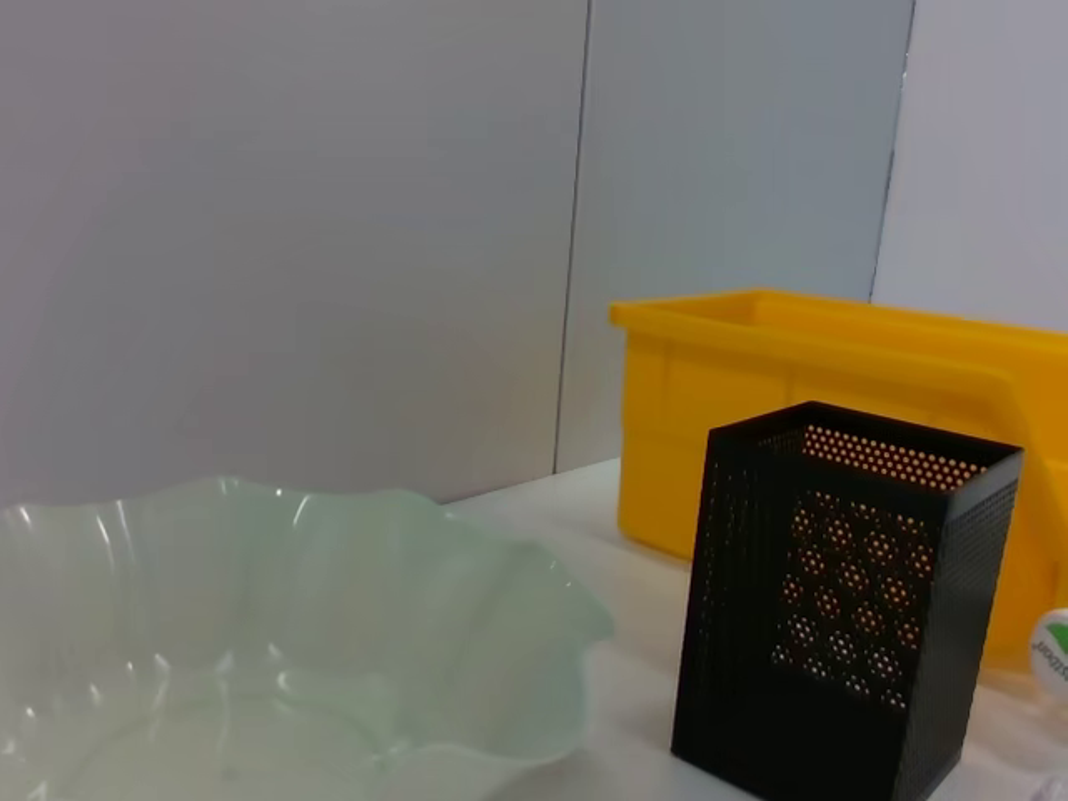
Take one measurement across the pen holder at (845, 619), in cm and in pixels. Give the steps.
Physical size ≈ 9.4 cm
Edge pixels: (691, 580), (985, 641)
Size in the image = √((985 − 691)² + (641 − 580)²) = 300 px
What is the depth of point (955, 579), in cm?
28.3
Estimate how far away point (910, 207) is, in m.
0.878
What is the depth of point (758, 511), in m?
0.300
